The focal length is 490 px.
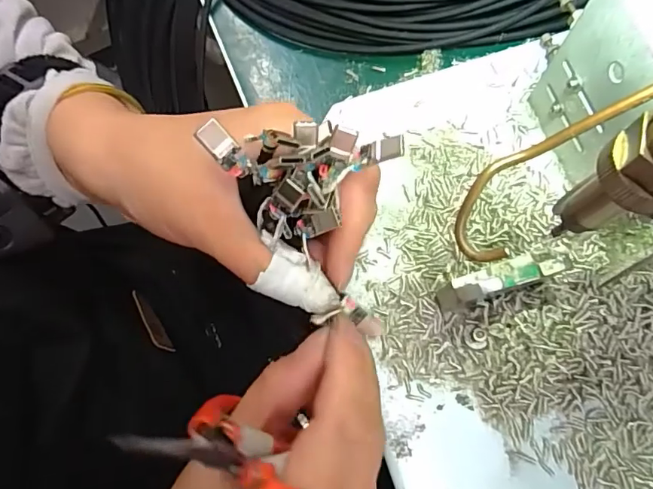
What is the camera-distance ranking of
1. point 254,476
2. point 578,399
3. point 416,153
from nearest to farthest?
point 254,476
point 578,399
point 416,153

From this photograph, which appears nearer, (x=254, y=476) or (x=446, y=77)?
(x=254, y=476)

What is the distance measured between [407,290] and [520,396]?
6.9 centimetres

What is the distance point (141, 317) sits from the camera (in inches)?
14.47

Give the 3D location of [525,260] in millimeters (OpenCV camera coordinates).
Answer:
(81, 7, 195)

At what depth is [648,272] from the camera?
228 mm

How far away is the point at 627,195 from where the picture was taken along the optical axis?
104 mm

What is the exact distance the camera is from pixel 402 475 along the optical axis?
213 millimetres

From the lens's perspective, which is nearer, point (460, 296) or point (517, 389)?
point (460, 296)

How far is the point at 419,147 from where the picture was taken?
254 millimetres

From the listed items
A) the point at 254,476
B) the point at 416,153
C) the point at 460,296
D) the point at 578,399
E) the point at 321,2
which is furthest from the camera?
the point at 321,2

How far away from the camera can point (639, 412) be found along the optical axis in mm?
215

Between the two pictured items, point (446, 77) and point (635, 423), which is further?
point (446, 77)

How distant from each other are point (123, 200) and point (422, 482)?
0.171 m

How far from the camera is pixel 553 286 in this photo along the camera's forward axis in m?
0.227

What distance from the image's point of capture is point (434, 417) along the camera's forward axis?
8.64 inches

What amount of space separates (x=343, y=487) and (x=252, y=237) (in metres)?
0.085

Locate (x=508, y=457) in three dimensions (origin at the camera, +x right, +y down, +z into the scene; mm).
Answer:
(81, 95, 214)

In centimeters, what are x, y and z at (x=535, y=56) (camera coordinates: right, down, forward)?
(11.6, -10.5, 26.6)

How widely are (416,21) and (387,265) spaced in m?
0.146

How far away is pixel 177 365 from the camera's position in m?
0.356

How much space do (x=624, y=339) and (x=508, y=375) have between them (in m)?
0.057

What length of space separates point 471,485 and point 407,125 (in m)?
0.177
